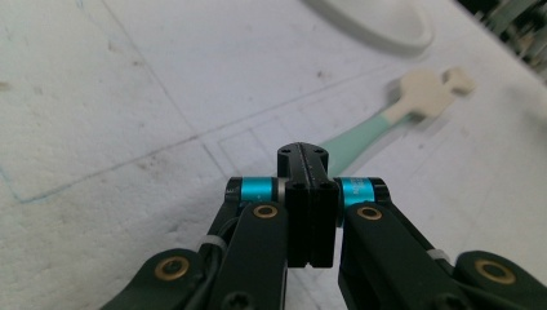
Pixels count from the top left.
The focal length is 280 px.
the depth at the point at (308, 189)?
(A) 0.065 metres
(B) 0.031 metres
(A) 0.065 metres
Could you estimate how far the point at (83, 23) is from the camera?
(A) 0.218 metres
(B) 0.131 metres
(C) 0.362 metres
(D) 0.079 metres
(B) 0.131 metres
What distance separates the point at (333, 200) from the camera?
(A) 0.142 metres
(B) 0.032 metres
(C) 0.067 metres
(C) 0.067 metres
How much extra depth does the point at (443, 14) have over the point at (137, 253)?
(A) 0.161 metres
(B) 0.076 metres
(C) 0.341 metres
(C) 0.341 metres
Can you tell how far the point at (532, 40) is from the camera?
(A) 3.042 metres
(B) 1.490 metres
(A) 3.042 metres
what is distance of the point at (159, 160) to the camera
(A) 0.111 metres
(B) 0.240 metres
(A) 0.111 metres
